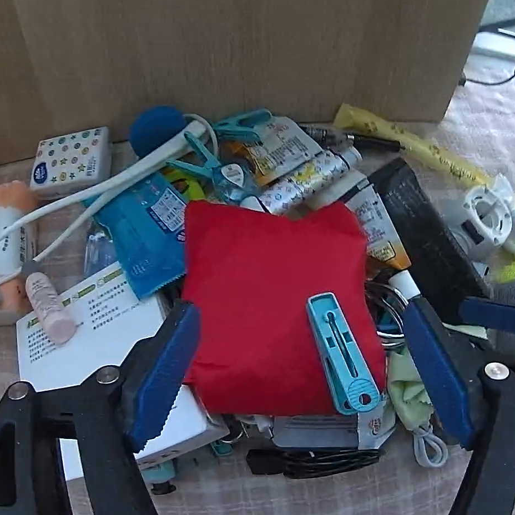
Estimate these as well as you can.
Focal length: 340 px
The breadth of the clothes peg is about 17 mm.
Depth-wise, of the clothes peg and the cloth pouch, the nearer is the clothes peg.
